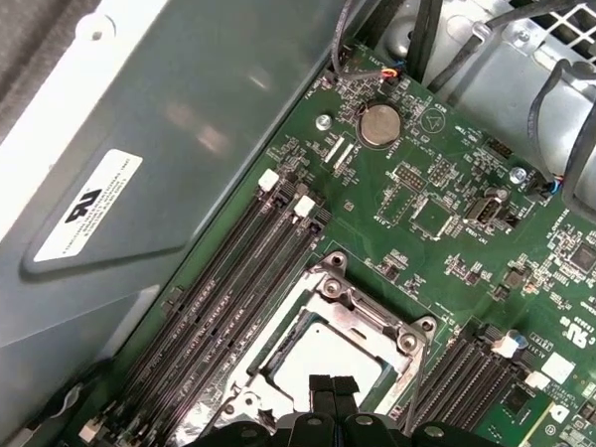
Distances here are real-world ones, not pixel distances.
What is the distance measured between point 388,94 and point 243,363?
0.505 ft

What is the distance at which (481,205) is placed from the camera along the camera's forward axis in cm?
18.7

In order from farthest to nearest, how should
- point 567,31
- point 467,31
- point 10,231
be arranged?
point 467,31
point 567,31
point 10,231

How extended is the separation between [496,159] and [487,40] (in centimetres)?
6.8

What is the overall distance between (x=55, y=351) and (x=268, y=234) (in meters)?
0.10

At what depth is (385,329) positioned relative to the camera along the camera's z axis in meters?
0.19

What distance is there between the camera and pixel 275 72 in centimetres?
14.8

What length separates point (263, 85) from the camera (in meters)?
0.15

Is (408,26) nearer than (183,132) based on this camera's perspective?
No

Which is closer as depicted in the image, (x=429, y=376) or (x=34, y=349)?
(x=34, y=349)

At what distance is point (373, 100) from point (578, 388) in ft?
0.58

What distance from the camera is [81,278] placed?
0.365 feet

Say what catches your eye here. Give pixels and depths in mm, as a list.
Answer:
- cpu (328, 351): 190 mm

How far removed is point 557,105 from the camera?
207 millimetres

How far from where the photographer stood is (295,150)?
7.81 inches

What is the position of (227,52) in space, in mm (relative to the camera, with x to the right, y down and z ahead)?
(-18, -45, 102)

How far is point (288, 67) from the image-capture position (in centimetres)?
15.8

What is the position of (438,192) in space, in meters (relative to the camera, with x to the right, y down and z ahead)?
(0.071, -0.016, 0.196)
